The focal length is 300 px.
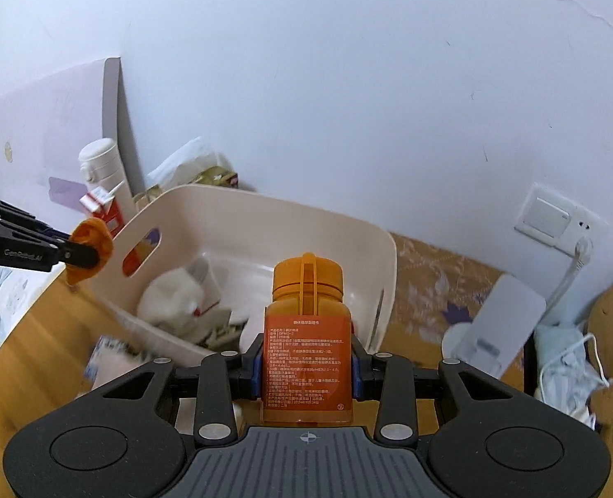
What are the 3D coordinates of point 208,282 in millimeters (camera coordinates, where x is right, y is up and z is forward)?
(-129, -42, 389)

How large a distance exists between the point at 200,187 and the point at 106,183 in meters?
0.139

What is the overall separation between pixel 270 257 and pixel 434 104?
0.299 m

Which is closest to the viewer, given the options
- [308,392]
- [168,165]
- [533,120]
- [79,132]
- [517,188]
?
[308,392]

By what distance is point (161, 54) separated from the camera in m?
0.451

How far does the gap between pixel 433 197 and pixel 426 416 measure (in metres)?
0.302

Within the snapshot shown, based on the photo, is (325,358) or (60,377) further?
(60,377)

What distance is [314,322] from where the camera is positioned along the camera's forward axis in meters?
0.109

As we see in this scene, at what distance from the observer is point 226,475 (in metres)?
0.041

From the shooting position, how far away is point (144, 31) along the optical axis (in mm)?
426

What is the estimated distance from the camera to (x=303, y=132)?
456mm

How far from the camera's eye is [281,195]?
54.9 cm

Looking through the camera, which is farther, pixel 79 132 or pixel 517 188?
pixel 79 132

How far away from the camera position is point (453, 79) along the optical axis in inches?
12.15

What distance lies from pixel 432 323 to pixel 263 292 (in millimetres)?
228

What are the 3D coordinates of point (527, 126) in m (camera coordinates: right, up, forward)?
(0.278, 0.161, 0.290)

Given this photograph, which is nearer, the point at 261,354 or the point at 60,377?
the point at 261,354

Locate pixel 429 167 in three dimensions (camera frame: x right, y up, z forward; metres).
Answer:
(0.173, 0.118, 0.401)

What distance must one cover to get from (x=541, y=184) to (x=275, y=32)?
1.411 ft

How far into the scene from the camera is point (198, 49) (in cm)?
42.5

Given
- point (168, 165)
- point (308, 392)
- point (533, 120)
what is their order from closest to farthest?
point (308, 392) < point (533, 120) < point (168, 165)

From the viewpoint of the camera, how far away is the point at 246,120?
48.2 centimetres

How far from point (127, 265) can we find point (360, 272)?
0.281 meters
